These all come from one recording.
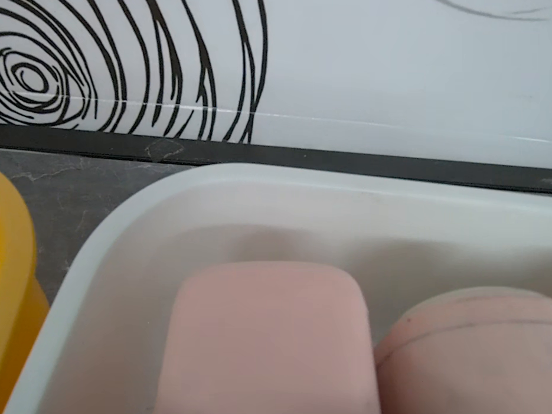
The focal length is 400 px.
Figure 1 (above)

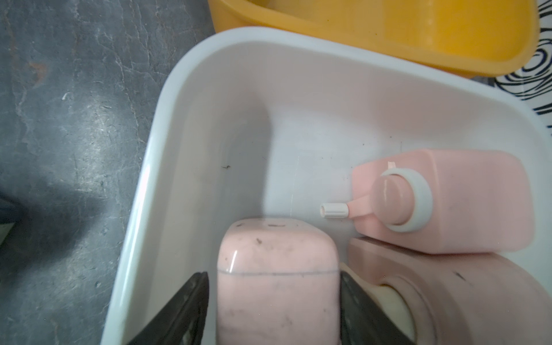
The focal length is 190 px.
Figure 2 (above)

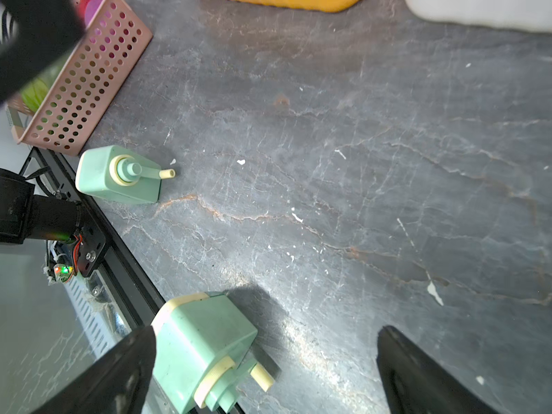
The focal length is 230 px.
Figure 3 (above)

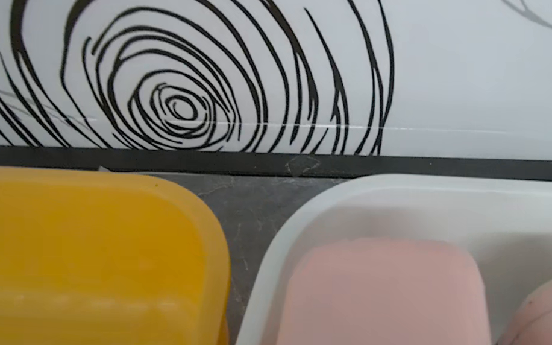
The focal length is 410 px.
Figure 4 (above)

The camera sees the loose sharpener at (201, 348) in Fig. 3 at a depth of 6.6 in.
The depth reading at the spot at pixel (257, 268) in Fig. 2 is 3.0 in.
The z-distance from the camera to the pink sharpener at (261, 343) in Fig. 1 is 3.4 in.
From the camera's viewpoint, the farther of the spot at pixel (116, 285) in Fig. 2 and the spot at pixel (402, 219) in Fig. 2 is the spot at pixel (402, 219) in Fig. 2.
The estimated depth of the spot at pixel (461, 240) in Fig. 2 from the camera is 3.8 in.
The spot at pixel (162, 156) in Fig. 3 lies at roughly 13.4 in from the camera.
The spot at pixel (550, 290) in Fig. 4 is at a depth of 4.5 in.
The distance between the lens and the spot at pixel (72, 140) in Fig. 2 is 5.7 in.
